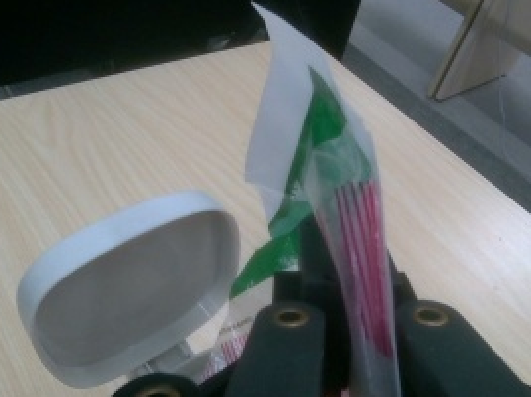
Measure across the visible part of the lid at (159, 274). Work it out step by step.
Actual span ≈ 7.2 cm
Edge pixels: (30, 339), (237, 236)
Span in pixels = sqrt((237 - 30)^2 + (339 - 236)^2) = 231 px
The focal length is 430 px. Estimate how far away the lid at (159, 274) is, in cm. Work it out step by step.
Depth = focal length * actual span / span in pixels = 430 * 7.2 / 231 = 13.4 cm
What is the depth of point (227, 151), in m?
0.41
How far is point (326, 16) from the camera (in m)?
1.23
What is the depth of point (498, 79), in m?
1.92
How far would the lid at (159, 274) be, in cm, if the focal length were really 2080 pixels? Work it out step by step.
Depth = focal length * actual span / span in pixels = 2080 * 7.2 / 231 = 64.8 cm
